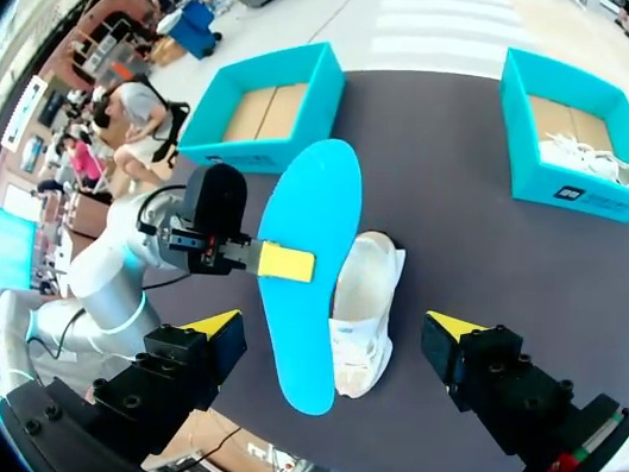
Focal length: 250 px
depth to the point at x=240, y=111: 69.3 cm
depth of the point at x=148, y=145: 145.7 cm
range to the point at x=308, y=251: 19.6 cm
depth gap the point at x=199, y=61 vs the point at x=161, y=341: 257.4 cm
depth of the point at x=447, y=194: 42.1 cm
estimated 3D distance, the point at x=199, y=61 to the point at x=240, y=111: 318.4 cm
